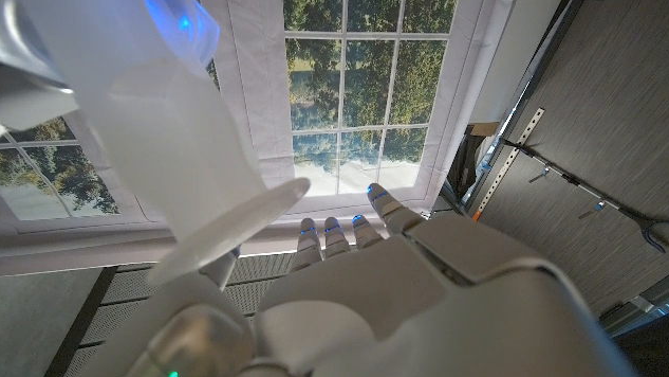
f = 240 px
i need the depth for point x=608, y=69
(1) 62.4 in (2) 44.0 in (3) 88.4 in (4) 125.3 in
2
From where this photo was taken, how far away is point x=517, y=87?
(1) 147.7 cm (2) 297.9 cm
1
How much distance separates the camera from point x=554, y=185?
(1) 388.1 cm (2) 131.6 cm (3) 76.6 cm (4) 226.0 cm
2
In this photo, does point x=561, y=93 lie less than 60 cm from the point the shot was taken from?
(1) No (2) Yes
1
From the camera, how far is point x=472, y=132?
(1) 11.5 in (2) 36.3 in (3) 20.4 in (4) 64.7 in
4
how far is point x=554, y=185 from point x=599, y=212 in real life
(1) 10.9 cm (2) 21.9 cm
2
